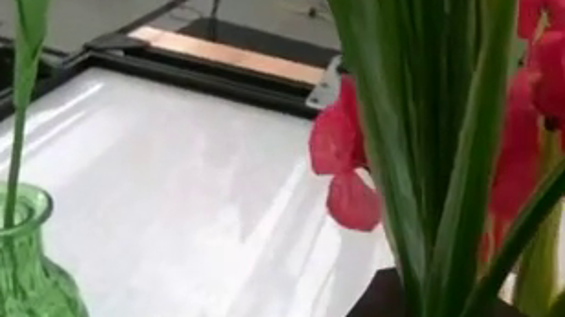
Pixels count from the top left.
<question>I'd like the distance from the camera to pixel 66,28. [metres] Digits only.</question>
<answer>3.137</answer>
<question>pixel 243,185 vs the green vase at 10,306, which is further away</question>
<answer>pixel 243,185</answer>
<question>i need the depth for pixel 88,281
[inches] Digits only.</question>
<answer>18.5</answer>
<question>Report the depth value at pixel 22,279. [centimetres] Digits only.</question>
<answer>32.6</answer>
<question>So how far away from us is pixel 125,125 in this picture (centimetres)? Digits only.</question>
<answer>68.4</answer>
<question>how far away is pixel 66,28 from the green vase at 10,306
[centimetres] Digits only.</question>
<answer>303.8</answer>
